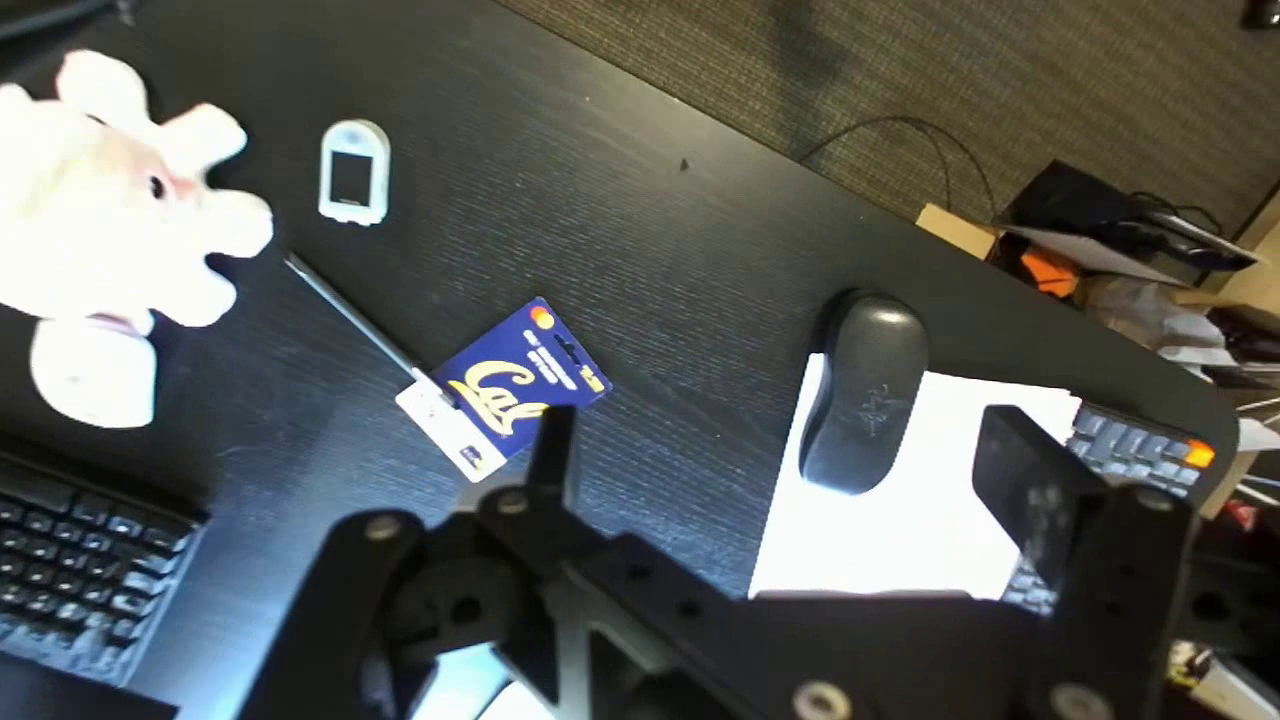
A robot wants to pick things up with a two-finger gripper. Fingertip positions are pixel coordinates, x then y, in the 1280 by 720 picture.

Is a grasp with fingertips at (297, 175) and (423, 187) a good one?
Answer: Yes

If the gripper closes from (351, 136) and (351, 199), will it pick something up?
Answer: No

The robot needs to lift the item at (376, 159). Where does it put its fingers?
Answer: [[314, 161], [406, 175]]

